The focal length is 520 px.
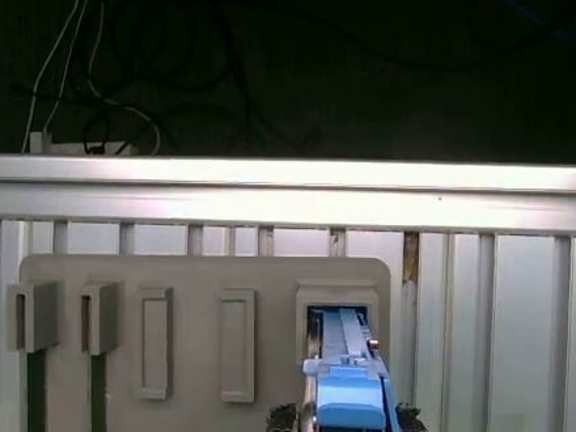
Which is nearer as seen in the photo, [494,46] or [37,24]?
[494,46]

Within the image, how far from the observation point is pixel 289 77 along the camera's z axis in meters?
1.123

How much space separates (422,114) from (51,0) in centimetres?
87.7

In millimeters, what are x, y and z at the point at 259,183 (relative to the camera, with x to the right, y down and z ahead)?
(-16, -18, 288)

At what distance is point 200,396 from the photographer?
0.920 ft

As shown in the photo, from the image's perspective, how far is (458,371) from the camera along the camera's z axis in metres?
0.279

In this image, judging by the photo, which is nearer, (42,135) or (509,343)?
(509,343)

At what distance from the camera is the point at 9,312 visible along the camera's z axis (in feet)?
0.890

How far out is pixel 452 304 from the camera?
11.00 inches

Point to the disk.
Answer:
(347, 352)

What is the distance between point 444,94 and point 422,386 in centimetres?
92.0

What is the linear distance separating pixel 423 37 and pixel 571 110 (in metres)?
0.345

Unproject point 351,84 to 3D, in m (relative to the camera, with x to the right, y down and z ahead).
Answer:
(0.136, -0.282, 1.110)

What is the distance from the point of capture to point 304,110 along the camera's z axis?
1.120 m

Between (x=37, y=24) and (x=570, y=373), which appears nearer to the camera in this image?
(x=570, y=373)

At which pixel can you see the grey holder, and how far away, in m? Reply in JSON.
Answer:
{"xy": [193, 286], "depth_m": 0.281}

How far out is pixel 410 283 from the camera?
0.284 meters

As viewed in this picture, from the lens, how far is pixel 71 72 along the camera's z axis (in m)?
1.182

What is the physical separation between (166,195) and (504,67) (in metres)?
0.990
